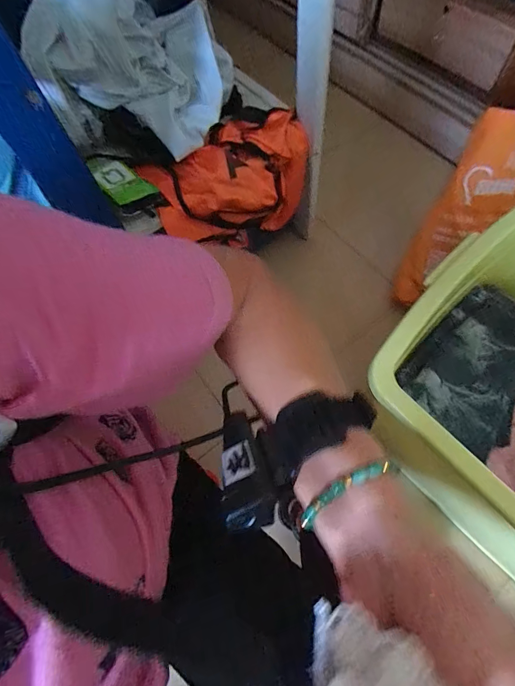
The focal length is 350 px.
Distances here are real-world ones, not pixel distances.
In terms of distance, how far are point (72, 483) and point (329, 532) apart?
142 millimetres

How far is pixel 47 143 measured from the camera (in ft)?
1.313

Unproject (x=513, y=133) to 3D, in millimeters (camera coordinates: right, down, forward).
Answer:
(416, -340, 543)

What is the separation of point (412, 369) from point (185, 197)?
0.479 m

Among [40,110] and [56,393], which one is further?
[40,110]

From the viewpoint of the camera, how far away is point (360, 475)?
0.186 m

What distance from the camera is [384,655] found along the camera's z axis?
0.461 feet

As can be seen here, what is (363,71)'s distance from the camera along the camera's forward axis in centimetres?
83.4

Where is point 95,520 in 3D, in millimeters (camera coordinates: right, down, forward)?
(-91, 100, 203)

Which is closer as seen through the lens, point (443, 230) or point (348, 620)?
point (348, 620)

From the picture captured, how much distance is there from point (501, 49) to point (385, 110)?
0.268 metres

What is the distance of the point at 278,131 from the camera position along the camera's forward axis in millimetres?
589

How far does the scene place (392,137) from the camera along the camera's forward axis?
92.1 cm

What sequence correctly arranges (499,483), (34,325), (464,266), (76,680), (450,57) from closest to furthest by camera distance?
(34,325), (76,680), (499,483), (464,266), (450,57)

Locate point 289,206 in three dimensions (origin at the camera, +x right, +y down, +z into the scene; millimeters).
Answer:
(62, -262, 662)

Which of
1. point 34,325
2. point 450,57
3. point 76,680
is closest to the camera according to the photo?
point 34,325

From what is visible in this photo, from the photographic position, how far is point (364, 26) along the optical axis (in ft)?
3.033

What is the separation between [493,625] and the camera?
139mm

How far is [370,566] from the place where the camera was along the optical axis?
17.2cm

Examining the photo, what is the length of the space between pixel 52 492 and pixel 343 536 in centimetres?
15.2

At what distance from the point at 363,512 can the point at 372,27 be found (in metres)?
1.277

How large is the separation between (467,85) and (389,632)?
112.2cm

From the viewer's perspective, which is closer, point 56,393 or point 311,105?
point 56,393
